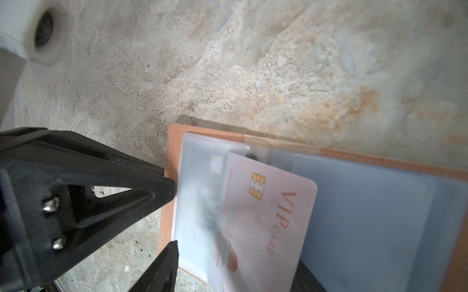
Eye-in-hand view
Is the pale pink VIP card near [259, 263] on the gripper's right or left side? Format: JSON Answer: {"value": "right"}
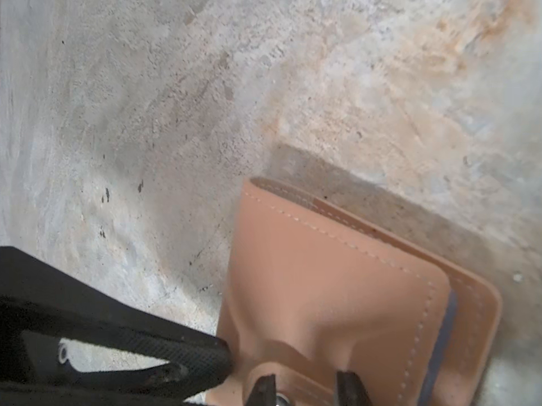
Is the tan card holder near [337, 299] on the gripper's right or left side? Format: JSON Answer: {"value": "right"}
